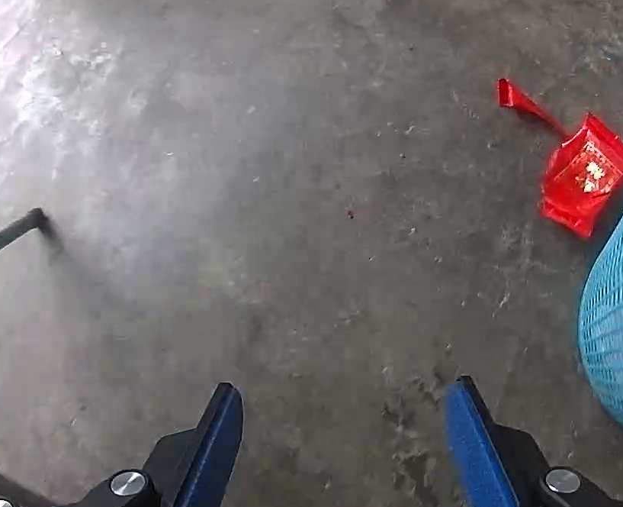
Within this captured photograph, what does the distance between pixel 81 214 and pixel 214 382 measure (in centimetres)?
25.0

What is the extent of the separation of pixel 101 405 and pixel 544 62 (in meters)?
0.541

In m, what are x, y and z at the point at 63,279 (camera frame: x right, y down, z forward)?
(-0.273, 0.025, 0.464)

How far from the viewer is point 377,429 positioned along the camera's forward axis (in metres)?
0.339

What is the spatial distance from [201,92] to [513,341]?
0.389 m

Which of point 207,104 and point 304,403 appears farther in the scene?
point 207,104

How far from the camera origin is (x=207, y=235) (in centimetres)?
42.4

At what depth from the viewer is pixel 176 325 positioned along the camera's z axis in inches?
16.15

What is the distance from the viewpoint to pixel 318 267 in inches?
15.19

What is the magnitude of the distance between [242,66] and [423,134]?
21.1cm

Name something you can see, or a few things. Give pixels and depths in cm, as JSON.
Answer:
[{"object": "red wrapper", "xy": [586, 179], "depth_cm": 33.2}, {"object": "concrete floor", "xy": [269, 117], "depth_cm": 43.9}]

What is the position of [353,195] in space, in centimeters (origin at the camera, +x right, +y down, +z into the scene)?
(3.5, -4.9, 39.4)

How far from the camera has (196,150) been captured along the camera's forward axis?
1.491 ft

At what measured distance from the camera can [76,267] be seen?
462 millimetres

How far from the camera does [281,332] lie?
38.1 cm

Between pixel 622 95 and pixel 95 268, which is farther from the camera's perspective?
pixel 95 268

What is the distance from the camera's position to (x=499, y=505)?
0.072 meters

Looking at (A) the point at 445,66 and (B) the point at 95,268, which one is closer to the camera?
(A) the point at 445,66
